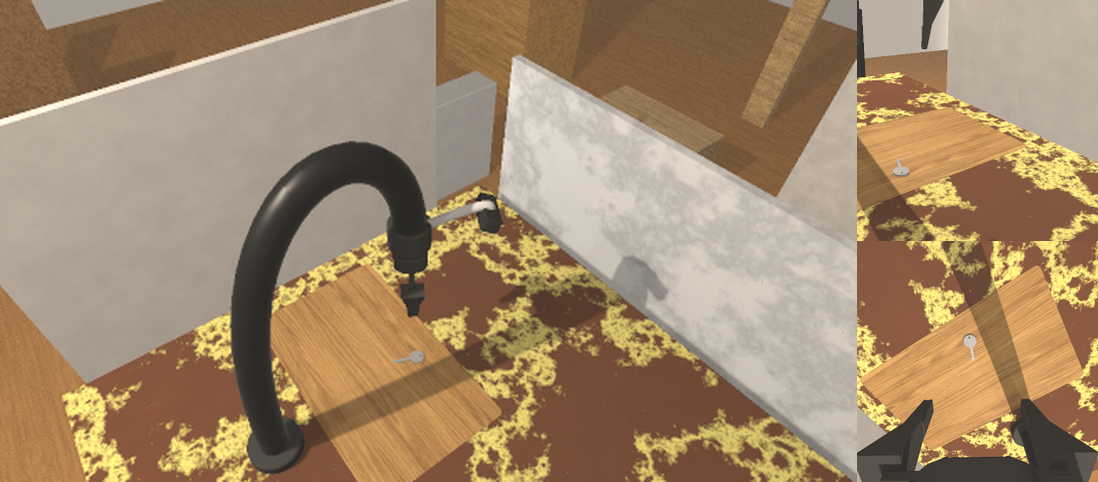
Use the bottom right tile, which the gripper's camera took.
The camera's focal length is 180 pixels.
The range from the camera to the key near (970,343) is 14.2 inches.
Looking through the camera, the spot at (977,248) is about 11.8 inches away.
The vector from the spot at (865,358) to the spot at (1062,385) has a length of 17.5 inches.
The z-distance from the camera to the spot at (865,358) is 14.7 inches.
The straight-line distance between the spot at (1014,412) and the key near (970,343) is 8.3 inches.
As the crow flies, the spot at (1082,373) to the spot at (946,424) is 13.8 inches.
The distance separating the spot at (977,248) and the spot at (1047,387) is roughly 12.7 inches.
